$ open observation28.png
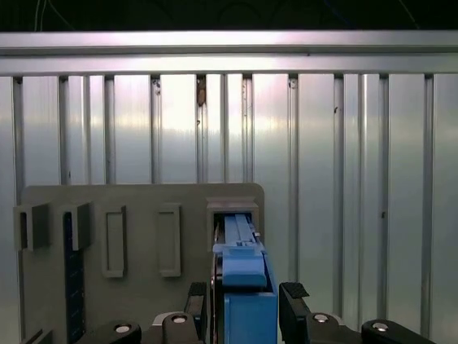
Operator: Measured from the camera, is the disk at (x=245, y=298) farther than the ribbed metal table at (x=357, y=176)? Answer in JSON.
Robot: {"value": false}
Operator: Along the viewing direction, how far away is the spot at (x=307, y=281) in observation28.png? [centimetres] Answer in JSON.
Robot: {"value_cm": 28.8}
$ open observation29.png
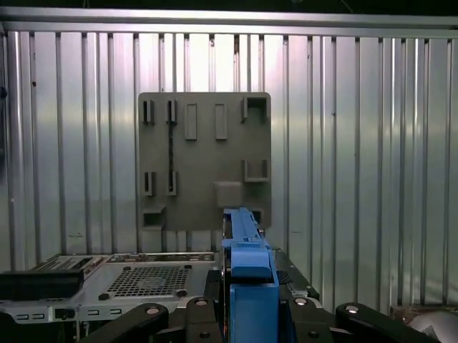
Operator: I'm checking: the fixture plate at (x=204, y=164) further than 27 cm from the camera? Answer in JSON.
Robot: {"value": true}
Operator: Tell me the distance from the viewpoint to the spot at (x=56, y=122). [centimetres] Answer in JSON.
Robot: {"value_cm": 44.4}
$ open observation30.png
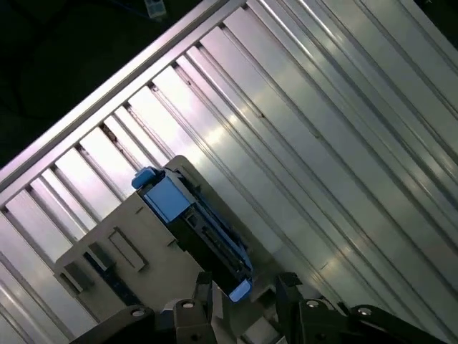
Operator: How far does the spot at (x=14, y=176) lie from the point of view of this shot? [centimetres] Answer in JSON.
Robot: {"value_cm": 35.2}
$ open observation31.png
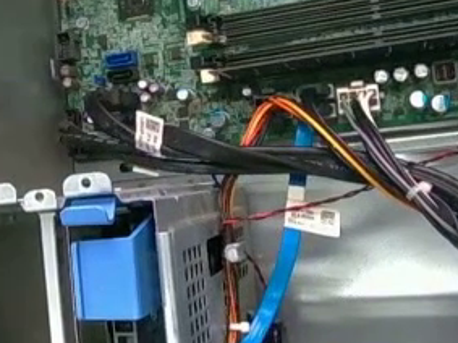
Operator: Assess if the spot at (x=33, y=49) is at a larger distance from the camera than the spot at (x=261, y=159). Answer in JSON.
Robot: {"value": true}
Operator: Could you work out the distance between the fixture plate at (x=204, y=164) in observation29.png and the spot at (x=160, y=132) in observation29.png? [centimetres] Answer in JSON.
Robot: {"value_cm": 8.6}
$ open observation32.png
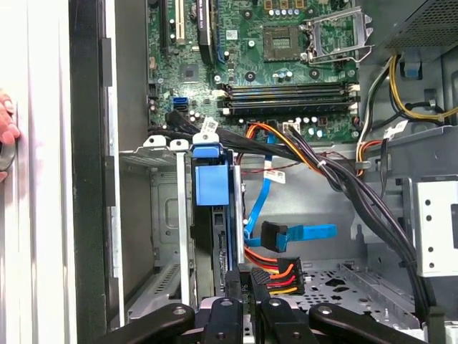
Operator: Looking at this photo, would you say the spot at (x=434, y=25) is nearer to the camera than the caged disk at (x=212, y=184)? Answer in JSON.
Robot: {"value": false}
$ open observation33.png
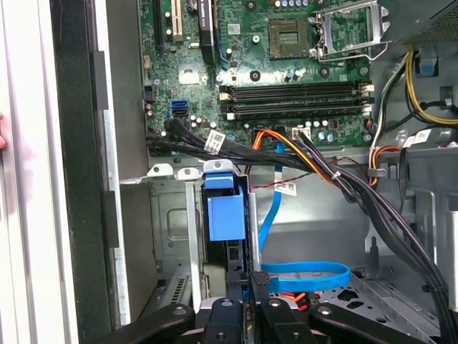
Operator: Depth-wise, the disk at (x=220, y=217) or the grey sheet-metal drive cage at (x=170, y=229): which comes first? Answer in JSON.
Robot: {"value": "disk"}
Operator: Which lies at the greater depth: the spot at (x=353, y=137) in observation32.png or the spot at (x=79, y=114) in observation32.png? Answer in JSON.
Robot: {"value": "spot at (x=353, y=137) in observation32.png"}
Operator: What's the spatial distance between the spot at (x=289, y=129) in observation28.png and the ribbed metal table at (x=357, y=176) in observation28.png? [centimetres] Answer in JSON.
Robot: {"value_cm": 7.3}
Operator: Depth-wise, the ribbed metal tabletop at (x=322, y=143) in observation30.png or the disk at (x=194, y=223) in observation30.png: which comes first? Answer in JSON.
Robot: {"value": "disk"}
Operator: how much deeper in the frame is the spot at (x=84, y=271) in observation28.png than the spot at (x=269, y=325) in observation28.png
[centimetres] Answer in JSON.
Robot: {"value_cm": 14.9}
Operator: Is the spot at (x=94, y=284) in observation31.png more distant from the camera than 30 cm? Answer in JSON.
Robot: {"value": false}
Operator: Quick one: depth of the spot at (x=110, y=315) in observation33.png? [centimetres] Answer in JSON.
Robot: {"value_cm": 15.4}
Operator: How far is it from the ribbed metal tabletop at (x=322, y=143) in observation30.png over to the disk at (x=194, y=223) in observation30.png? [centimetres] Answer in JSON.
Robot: {"value_cm": 23.5}
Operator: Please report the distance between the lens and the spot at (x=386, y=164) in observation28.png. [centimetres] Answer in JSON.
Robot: {"value_cm": 28.9}
